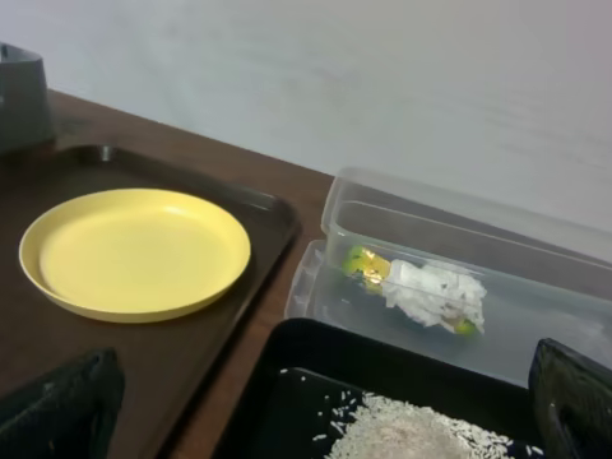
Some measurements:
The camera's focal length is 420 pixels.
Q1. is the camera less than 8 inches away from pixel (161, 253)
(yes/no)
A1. no

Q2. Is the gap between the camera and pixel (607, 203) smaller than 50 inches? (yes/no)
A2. yes

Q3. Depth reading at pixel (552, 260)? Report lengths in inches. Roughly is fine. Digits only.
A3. 15

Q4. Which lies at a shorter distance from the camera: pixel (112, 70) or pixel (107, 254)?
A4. pixel (107, 254)

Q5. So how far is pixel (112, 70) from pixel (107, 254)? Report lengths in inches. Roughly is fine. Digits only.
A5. 17

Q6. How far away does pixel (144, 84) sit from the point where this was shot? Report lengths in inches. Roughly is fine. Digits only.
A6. 26

